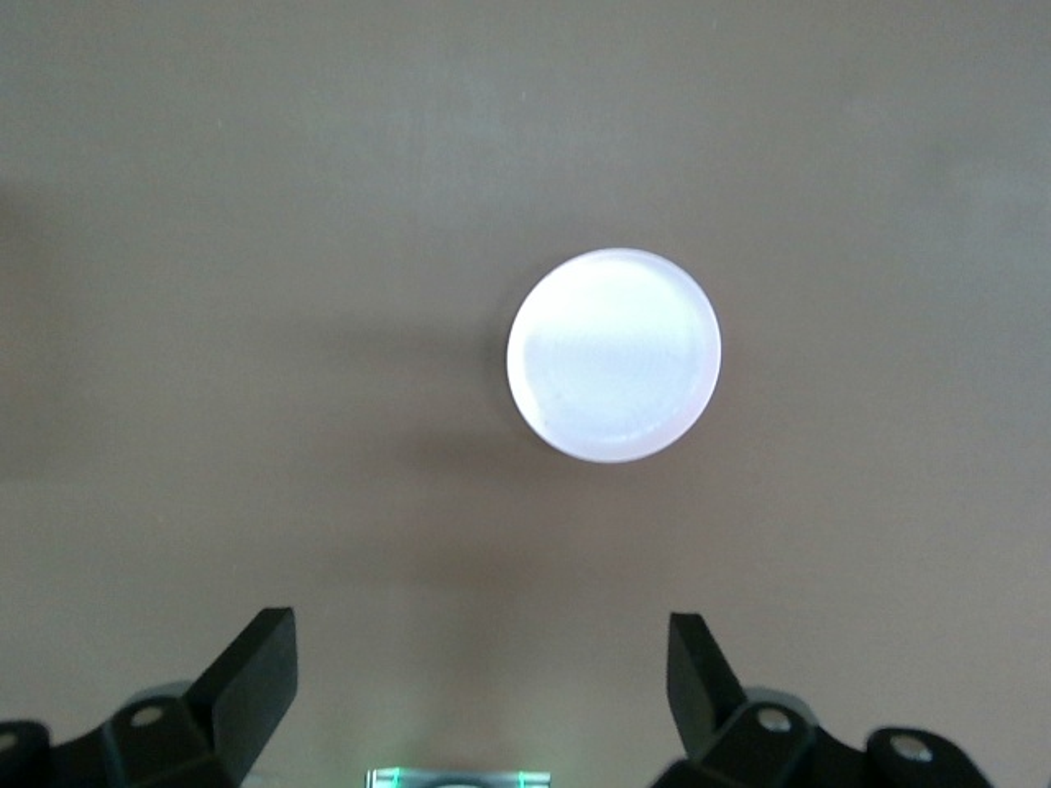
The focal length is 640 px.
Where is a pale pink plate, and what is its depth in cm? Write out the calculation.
Pixel: (613, 355)
Edge pixels: (506, 355), (721, 355)
Span in pixels = 721 - 506 = 215 px
Physical span: about 18.8 cm
Depth = focal length * physical span / span in pixels = 640 * 18.8 / 215 = 56.0 cm
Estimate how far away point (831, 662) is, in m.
0.659
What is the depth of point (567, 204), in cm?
53.1
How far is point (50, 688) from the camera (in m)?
0.616
